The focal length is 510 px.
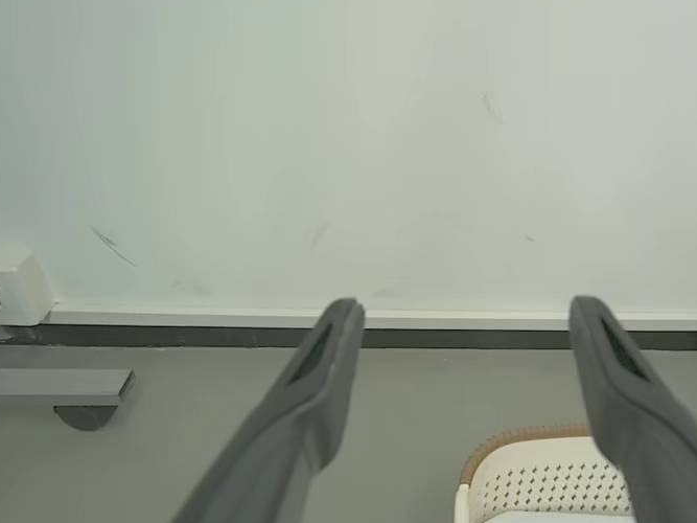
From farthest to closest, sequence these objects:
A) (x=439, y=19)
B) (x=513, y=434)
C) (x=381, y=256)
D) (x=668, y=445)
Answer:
1. (x=381, y=256)
2. (x=439, y=19)
3. (x=513, y=434)
4. (x=668, y=445)

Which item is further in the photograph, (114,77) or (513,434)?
(114,77)

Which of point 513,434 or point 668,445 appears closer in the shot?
point 668,445

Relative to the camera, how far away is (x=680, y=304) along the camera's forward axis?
0.691 m

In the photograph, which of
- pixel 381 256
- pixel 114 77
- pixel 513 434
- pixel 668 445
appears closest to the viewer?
pixel 668 445

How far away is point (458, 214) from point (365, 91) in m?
0.191

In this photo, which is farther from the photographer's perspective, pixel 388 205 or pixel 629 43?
pixel 388 205

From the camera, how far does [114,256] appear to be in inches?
29.62

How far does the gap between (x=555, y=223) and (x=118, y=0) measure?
0.549 metres

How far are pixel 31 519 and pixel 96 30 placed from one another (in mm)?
531

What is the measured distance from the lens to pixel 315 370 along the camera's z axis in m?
0.091

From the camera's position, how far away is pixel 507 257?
68.0 centimetres

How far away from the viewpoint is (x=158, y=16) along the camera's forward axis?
1.873 feet

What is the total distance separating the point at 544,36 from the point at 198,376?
2.080 ft

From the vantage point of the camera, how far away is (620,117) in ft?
1.816

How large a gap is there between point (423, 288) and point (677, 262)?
36.7 cm

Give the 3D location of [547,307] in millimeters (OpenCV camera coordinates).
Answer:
(295, 68, 721)

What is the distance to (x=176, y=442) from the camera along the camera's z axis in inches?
26.93

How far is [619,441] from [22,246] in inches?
32.45

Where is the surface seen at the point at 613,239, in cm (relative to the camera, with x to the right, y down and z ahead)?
(36.0, -3.2, 64.3)

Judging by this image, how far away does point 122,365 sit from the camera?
80.1 cm

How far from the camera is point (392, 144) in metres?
0.612

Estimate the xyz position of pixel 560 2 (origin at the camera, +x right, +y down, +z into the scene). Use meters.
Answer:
(0.218, -0.271, 0.501)
